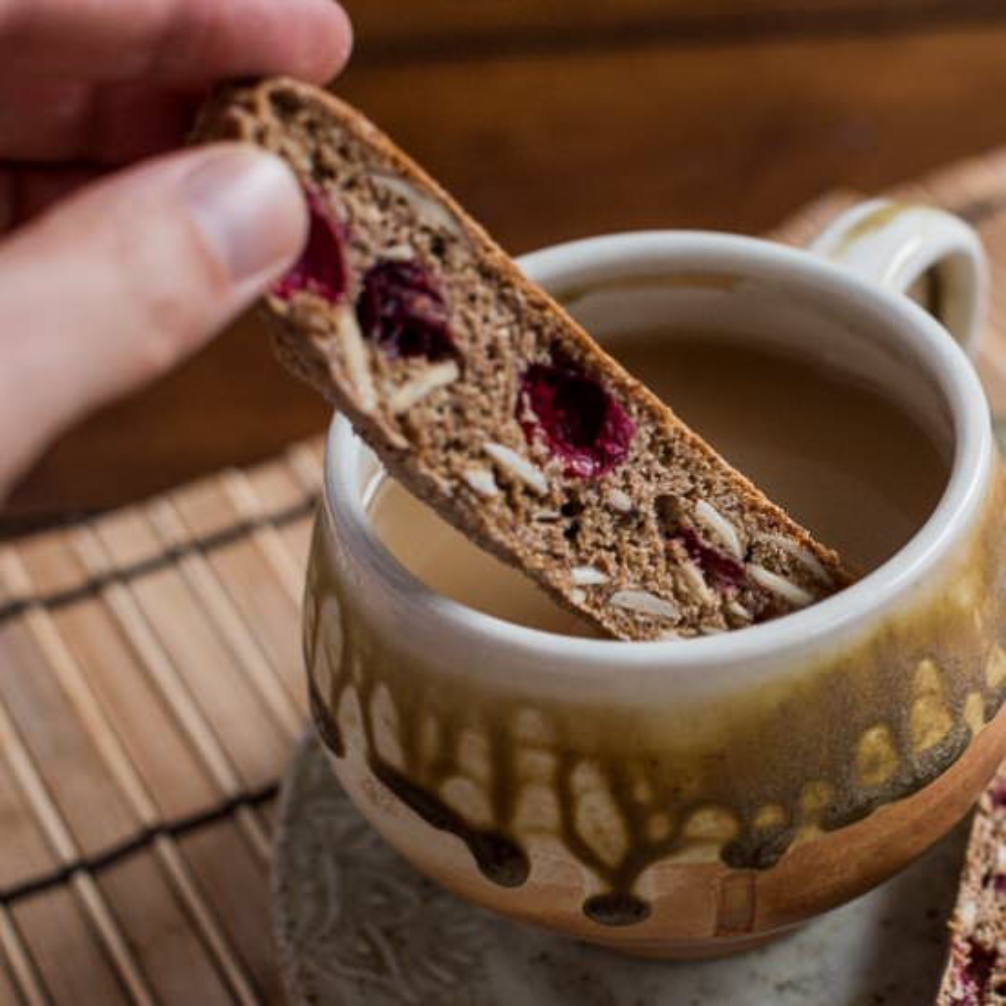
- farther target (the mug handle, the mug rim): mug handle
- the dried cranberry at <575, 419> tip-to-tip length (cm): 1.6
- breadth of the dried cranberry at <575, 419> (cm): 1.0
